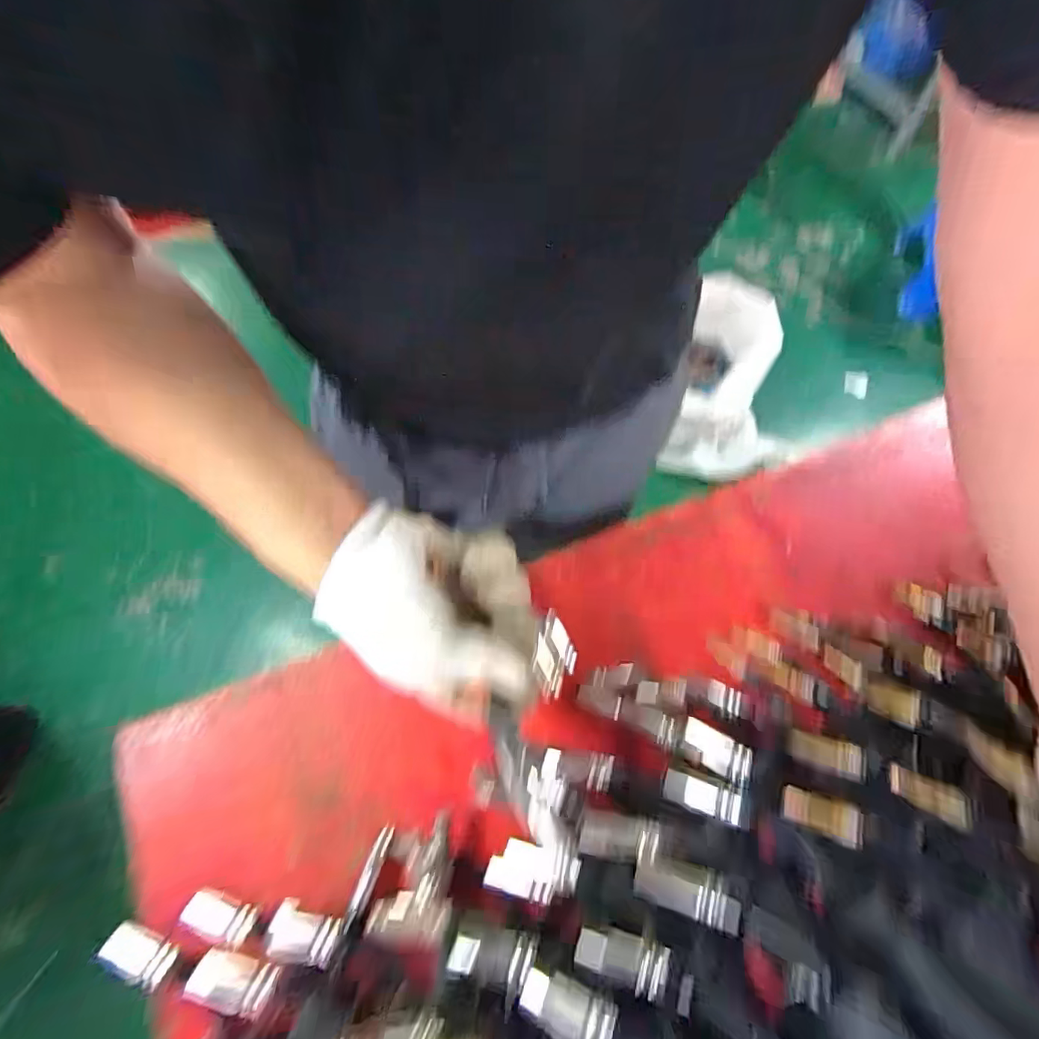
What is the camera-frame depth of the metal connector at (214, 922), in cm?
41.2
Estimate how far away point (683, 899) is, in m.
0.324
